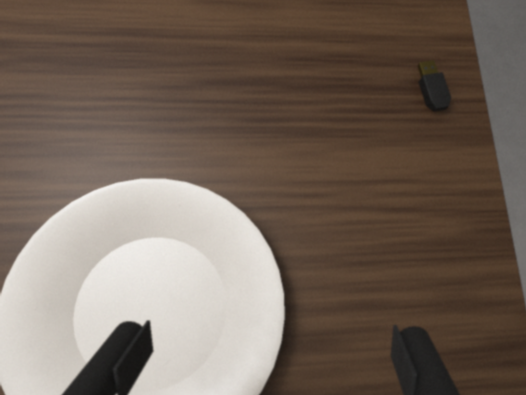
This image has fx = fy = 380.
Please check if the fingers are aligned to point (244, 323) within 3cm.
no
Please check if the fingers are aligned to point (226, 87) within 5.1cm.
no
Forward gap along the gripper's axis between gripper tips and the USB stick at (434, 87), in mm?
Still 176mm.
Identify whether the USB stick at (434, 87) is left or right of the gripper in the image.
From what I can see, right.
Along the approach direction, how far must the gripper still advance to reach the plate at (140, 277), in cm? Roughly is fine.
The plate at (140, 277): 9cm.
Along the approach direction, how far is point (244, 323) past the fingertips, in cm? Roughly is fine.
That'd be 8cm.
